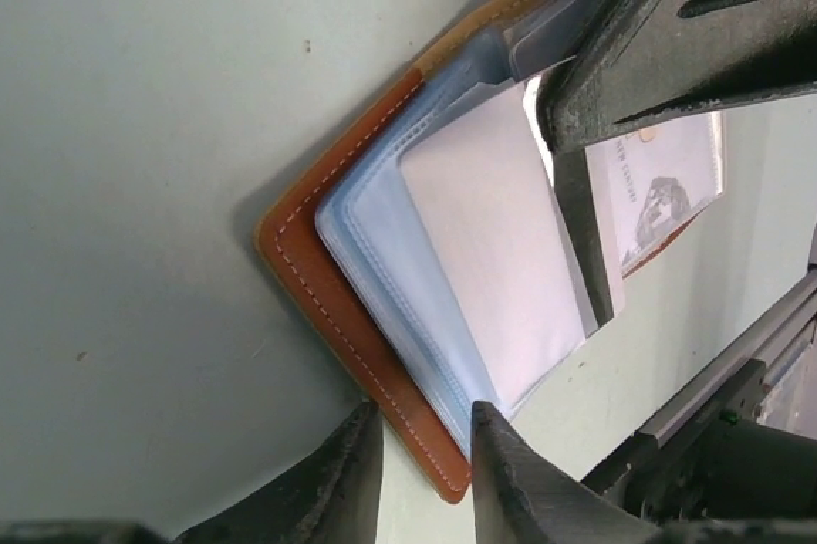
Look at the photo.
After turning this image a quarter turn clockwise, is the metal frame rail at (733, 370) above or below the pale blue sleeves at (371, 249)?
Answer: below
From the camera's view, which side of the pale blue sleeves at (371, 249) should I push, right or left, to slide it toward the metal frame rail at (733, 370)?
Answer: left
